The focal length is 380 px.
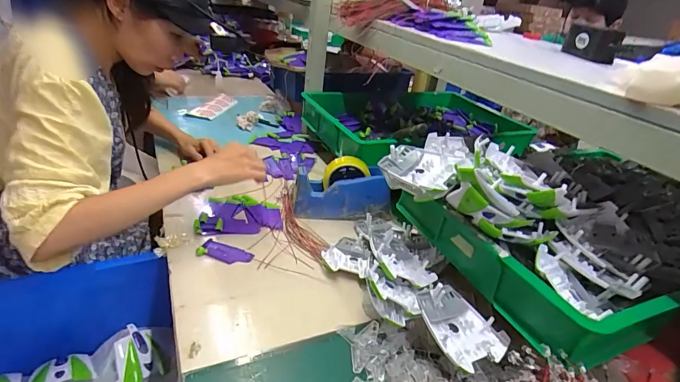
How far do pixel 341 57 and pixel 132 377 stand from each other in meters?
1.141

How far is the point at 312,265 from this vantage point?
0.658 metres

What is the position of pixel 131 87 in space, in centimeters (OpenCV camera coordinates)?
(-47.7, -23.7, 87.1)

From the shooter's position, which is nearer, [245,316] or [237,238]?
[245,316]

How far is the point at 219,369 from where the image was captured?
471 millimetres

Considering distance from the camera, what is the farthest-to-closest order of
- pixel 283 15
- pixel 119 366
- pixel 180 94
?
pixel 283 15 → pixel 180 94 → pixel 119 366

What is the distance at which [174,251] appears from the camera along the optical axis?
64.3cm

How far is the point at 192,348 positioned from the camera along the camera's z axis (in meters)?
0.489

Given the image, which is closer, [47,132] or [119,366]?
[47,132]

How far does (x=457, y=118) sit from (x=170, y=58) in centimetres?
80.5

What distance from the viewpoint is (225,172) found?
65.7cm

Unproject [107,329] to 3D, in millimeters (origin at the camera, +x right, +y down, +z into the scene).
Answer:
(-434, 260, 711)

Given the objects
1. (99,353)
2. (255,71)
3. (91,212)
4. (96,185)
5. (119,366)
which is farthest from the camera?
(255,71)

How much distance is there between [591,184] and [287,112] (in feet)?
2.969

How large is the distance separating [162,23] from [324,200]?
434 millimetres

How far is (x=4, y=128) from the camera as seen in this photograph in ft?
1.960

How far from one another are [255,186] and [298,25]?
1836 millimetres

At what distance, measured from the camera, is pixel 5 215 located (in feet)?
1.642

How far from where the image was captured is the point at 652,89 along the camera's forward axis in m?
0.377

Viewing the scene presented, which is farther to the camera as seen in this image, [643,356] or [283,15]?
[283,15]

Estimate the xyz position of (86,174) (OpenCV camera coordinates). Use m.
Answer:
(-0.383, -0.026, 0.574)

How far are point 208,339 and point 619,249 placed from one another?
54.8cm

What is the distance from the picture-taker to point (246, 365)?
1.577 feet
